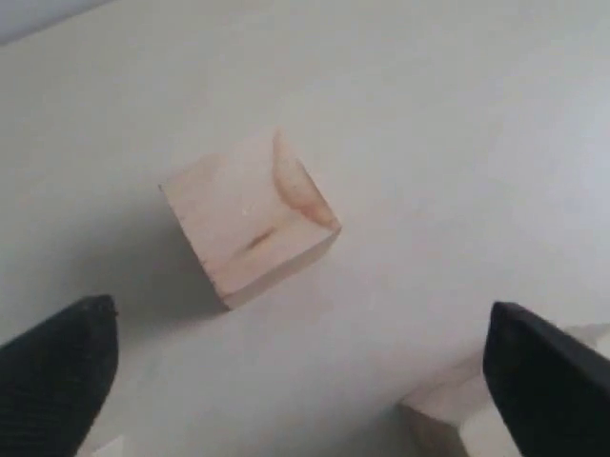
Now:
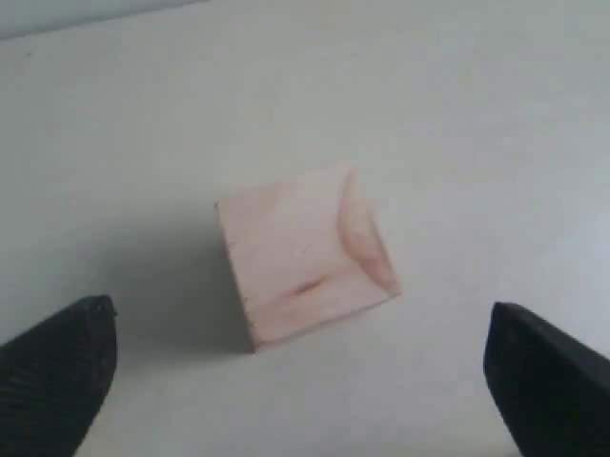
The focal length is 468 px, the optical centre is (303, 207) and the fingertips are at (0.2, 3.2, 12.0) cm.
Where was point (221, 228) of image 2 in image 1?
[170, 207]
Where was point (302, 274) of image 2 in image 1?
[251, 230]
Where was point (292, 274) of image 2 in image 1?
[242, 232]
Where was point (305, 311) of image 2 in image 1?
[261, 261]
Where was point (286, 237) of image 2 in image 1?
[230, 201]
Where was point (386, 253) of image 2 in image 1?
[322, 196]
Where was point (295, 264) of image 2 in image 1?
[243, 222]
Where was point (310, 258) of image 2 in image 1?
[255, 215]
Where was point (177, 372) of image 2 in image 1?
[161, 341]
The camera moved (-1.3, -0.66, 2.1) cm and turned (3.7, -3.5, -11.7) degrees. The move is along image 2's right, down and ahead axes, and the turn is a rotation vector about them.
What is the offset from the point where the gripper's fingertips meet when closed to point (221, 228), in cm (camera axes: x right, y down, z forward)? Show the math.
In image 1: (170, 207)
Lens distortion: small
With the camera's turn undone = (170, 207) rotated by (-3.7, 3.5, 11.7) degrees = (200, 213)
Parallax in x = 200 − 221 = -21 px
Pixels from centre = 200 − 303 = -103 px
Depth = (focal length × move right − pixels from centre × move ahead) ÷ parallax = (468 × (-1.3) − (-103) × 2.1) ÷ (-21) = (-608.4 − (-216.3)) ÷ (-21) = -392.1 ÷ (-21) = 18.7 cm
Right of the camera = (x − centre x) × depth ÷ focal length = (221 − 303) × 18.7 ÷ 468 = -3.3 cm
Down from the camera = (y − centre y) × depth ÷ focal length = (228 − 207) × 18.7 ÷ 468 = 0.8 cm
Offset = (right, down, depth) − fingertips = (-3.3, 0.8, 18.7) − (0.2, 3.2, 12.0) = (-3.5, -2.4, 6.7) cm
If I closed now, would that point be between the fingertips? no
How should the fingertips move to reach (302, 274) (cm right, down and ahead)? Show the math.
In image 1: (251, 230)
Lens distortion: small
With the camera's turn undone = (251, 230) rotated by (-3.7, 3.5, 11.7) degrees = (273, 252)
Parallax in x = 273 − 302 = -29 px
Pixels from centre = 273 − 303 = -30 px
Depth = (focal length × move right − pixels from centre × move ahead) ÷ parallax = (468 × (-1.3) − (-30) × 2.1) ÷ (-29) = (-608.4 − (-63)) ÷ (-29) = -545.4 ÷ (-29) = 18.8 cm
Right of the camera = (x − centre x) × depth ÷ focal length = (302 − 303) × 18.8 ÷ 468 = 0.0 cm
Down from the camera = (y − centre y) × depth ÷ focal length = (274 − 207) × 18.8 ÷ 468 = 2.7 cm
Offset = (right, down, depth) − fingertips = (0.0, 2.7, 18.8) − (0.2, 3.2, 12.0) = (-0.2, -0.5, 6.8) cm
If I closed now, would that point be between the fingertips? no
